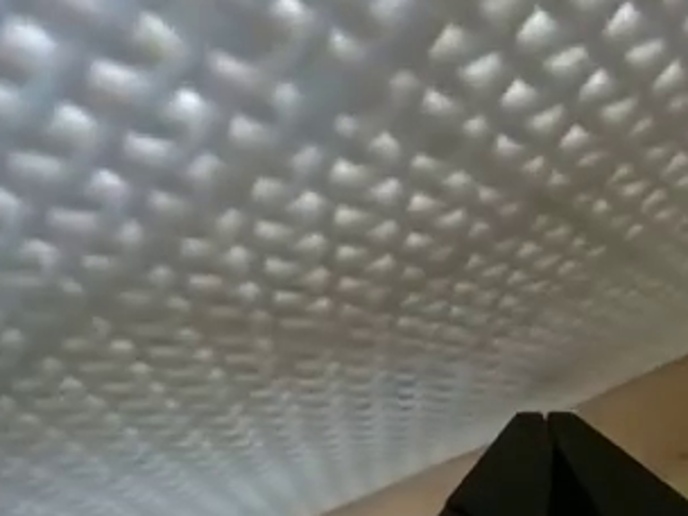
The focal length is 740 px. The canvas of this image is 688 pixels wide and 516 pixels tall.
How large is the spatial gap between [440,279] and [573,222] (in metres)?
0.016

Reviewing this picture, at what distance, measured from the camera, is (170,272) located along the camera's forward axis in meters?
0.070

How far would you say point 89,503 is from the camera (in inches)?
4.71

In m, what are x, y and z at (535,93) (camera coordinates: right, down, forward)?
(0.016, -0.013, 0.059)

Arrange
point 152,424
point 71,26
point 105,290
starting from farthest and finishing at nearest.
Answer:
point 152,424 > point 105,290 > point 71,26

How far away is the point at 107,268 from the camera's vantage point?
0.221 feet

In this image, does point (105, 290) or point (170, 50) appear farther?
point (105, 290)

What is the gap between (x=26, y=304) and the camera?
6.9 cm

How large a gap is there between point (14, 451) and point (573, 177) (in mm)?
74

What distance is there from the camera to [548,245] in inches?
3.19

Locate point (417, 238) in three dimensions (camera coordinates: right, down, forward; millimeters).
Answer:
(8, -2, 73)

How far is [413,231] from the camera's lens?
72 millimetres

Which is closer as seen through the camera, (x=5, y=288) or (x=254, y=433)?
(x=5, y=288)

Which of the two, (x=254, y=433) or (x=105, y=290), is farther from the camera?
(x=254, y=433)

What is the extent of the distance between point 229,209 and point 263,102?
0.012 meters

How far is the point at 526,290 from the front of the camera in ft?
0.294

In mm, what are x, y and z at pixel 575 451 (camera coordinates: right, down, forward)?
(28, 24, 85)

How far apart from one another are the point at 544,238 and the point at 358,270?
0.021m

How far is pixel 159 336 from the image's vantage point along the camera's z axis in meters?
0.078

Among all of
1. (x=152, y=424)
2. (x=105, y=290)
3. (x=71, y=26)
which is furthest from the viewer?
(x=152, y=424)

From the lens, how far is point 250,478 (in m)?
0.129

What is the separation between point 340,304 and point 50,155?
0.116 ft

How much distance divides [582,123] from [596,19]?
0.039ft
